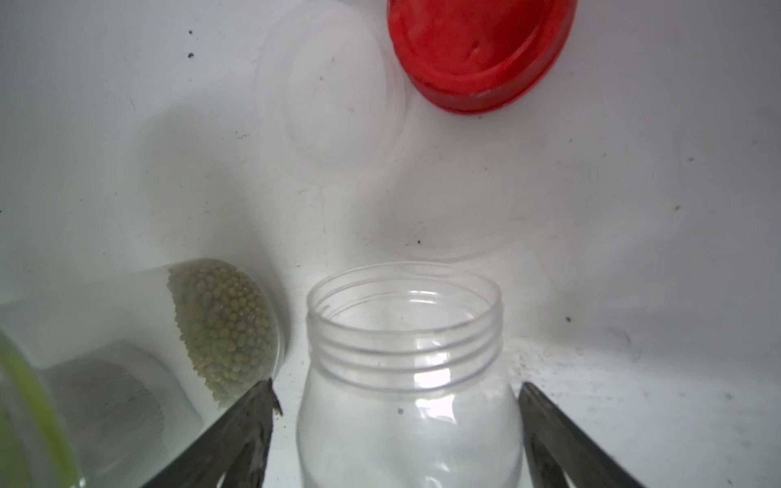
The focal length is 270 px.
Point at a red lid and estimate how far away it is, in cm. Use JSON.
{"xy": [476, 49], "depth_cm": 9.2}
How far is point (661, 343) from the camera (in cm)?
9.7
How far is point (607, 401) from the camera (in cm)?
10.7
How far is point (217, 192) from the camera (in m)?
0.162
